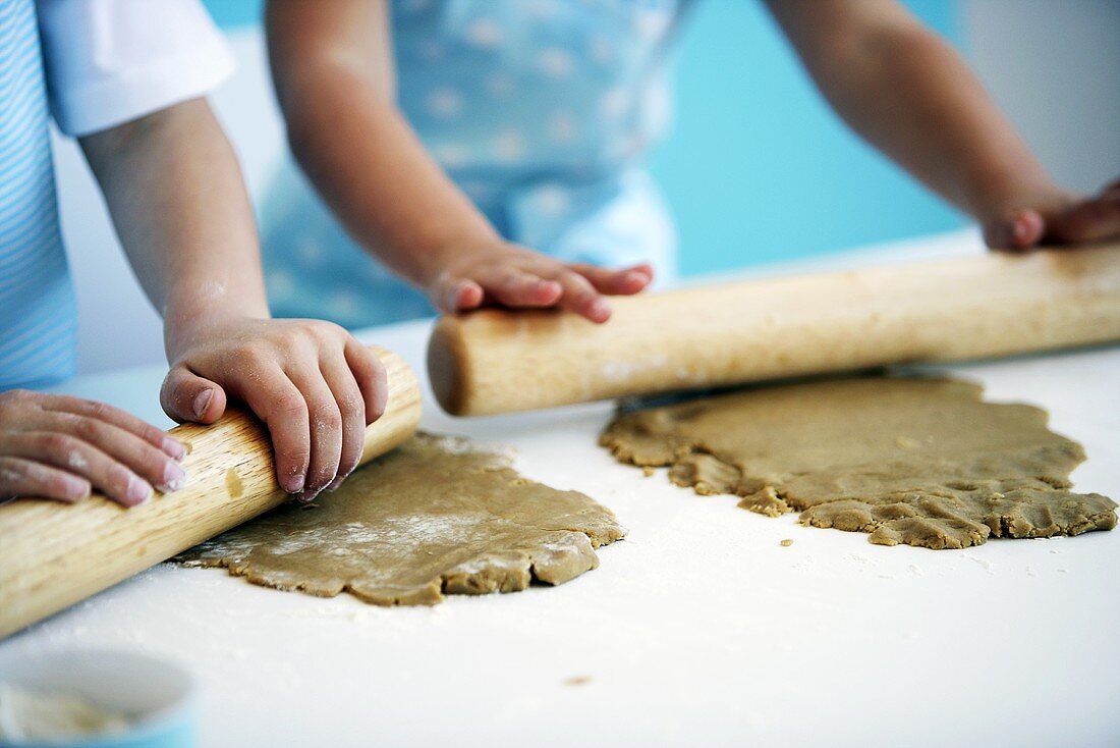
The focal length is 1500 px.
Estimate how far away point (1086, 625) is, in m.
0.50
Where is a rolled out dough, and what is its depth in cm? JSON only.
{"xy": [418, 532], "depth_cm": 58.5}
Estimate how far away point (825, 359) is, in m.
0.76
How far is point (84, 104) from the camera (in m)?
0.68
